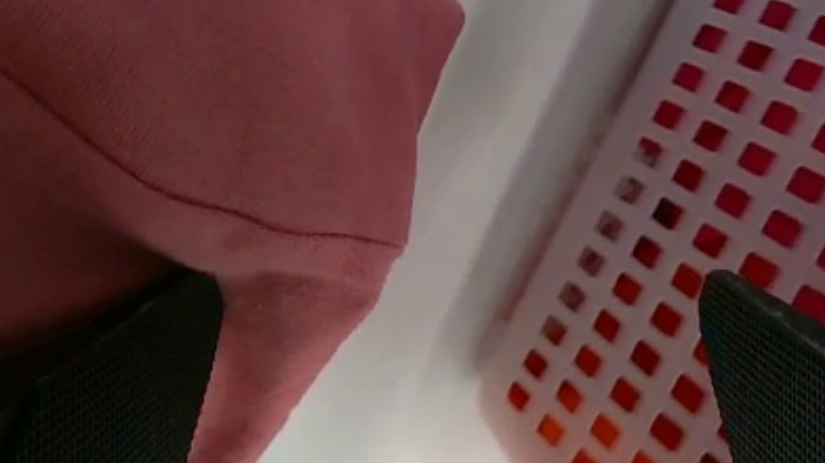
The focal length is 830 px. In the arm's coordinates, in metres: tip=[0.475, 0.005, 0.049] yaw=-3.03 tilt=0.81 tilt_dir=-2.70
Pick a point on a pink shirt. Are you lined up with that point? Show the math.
Pink shirt: at (102, 55)
Spot straight below the gripper: (344, 197)
Error right in the image ~ -0.045 m
Error up in the image ~ 0.055 m
Image right, in the arm's axes = (cos(yaw), sin(yaw)) = (cos(-3.03), sin(-3.03)) = (-0.994, -0.111)
Image up, in the arm's axes = (-sin(yaw), cos(yaw)) = (0.111, -0.994)
Move = error right * image right + error up * image up = -0.045 * (-0.994, -0.111) + 0.055 * (0.111, -0.994) = (0.051, -0.050) m
Goal = tip + move = (0.475, 0.005) + (0.051, -0.050) = (0.526, -0.045) m
Length of the move = sqrt(0.051**2 + (-0.050)**2) = 0.071 m
Lined up (within 0.02 m)? 0.071 >= 0.02, so no
